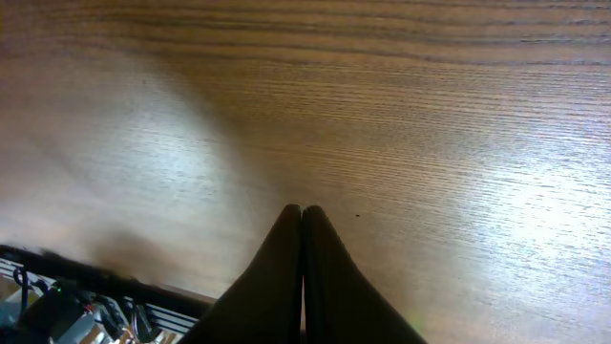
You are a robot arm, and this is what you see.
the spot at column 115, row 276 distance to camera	40 centimeters
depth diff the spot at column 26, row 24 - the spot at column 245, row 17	7 centimeters
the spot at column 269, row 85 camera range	22 centimeters
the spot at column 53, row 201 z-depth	38 centimeters
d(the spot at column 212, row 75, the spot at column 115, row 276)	32 centimeters
